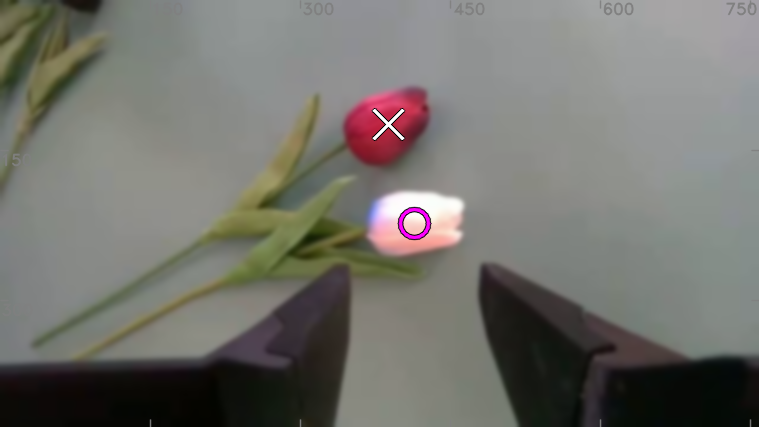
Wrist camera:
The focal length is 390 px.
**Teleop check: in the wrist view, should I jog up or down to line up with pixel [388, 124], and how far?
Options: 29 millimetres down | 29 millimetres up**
29 millimetres up

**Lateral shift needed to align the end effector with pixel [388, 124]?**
10 millimetres left

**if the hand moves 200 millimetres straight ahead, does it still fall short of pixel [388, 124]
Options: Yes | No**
No

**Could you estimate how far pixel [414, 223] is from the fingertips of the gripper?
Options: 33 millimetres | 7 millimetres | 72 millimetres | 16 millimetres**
72 millimetres

